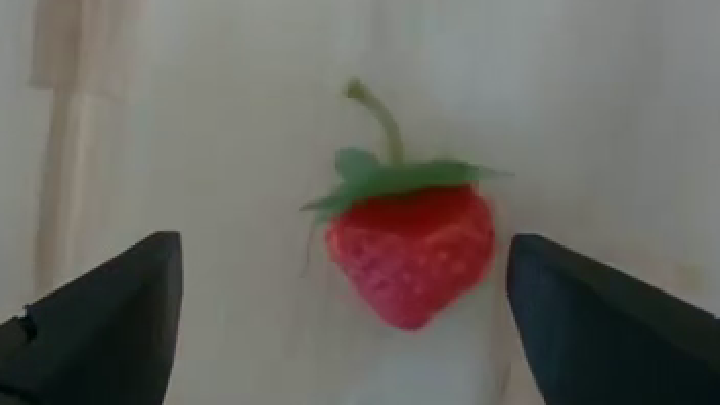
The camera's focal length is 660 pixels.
From the end effector fingertips to the lone strawberry @ 412,246 it is 0.6 in.
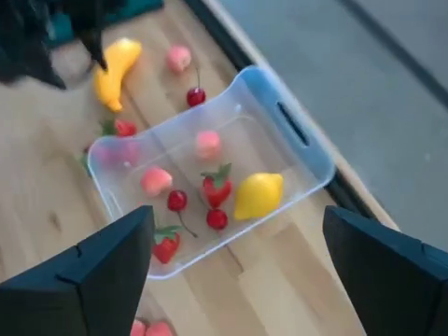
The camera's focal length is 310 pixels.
From the end effector fingertips to the oval lemon it is 7.6 in.
